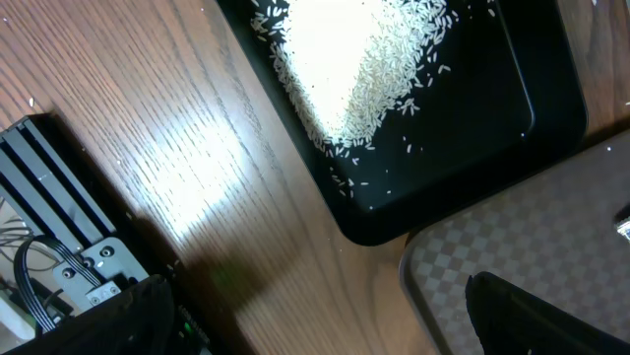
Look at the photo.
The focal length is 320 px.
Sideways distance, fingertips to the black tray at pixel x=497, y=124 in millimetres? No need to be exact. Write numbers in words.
right by one hundred forty-three millimetres
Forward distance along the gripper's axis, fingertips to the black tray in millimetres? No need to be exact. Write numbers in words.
one hundred seventy-five millimetres
